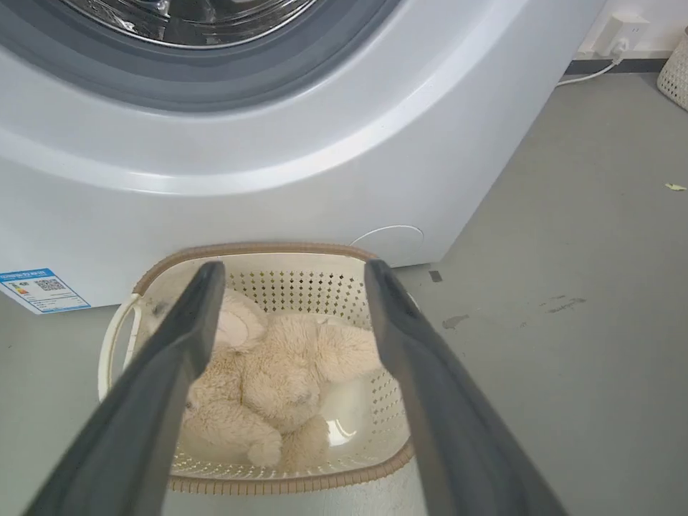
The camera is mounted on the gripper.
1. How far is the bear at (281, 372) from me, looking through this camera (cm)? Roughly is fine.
36 cm
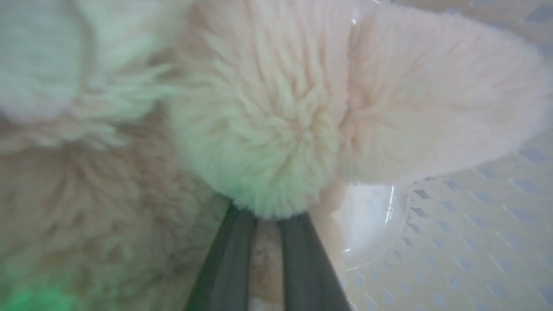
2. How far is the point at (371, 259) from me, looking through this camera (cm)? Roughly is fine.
19 cm
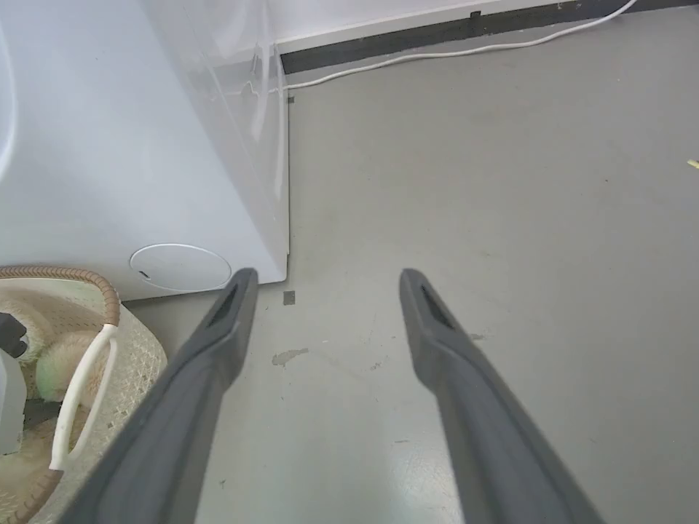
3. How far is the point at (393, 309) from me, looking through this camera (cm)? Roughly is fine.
45 cm
